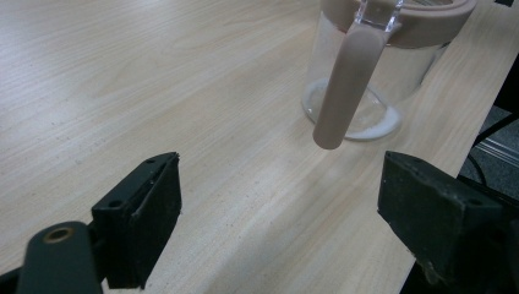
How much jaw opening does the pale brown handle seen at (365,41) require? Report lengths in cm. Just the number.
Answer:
1.7
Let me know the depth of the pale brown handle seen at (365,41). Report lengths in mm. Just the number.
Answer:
117
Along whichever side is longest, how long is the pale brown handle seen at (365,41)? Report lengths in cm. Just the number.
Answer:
6.8
